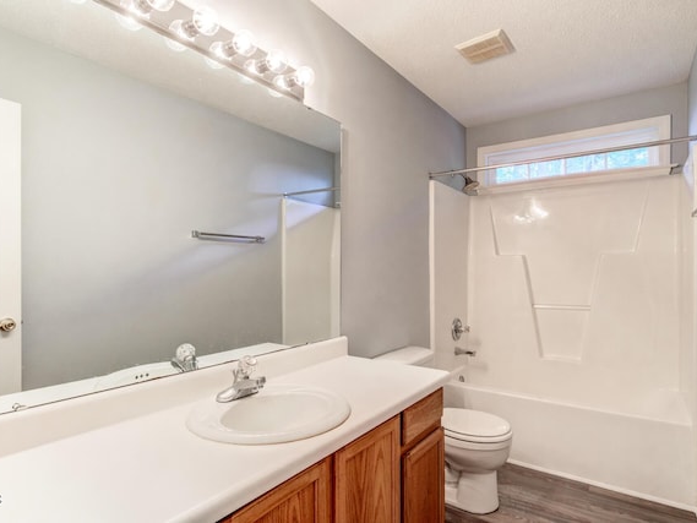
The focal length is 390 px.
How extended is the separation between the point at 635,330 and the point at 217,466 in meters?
2.87

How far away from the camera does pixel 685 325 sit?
96.1 inches

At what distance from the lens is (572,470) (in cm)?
226

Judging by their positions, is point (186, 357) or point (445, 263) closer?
point (186, 357)

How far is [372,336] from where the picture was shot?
213 cm

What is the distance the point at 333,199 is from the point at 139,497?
1426mm

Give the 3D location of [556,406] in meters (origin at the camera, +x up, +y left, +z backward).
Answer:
(-0.85, -1.23, -2.31)

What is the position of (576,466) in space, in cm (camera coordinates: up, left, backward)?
(-118, -131, -225)

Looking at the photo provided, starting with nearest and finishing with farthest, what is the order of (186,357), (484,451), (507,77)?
(186,357), (484,451), (507,77)

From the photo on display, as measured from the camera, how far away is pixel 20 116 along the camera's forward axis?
0.95 metres

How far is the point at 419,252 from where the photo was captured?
259 cm

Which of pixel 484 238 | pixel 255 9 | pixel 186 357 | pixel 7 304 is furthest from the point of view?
pixel 484 238

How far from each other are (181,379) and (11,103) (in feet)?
2.72

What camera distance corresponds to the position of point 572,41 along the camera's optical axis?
6.78 feet

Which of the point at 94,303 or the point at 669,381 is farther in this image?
the point at 669,381

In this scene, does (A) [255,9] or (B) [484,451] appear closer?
(A) [255,9]

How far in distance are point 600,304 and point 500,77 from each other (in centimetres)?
170

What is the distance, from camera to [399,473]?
4.17ft

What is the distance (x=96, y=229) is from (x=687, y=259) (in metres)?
3.12

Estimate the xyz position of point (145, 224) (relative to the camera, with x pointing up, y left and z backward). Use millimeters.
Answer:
(109, 606, -1189)

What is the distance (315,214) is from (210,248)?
57cm

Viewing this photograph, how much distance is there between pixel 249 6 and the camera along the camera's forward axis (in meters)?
1.53

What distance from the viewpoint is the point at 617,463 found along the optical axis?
7.02 ft
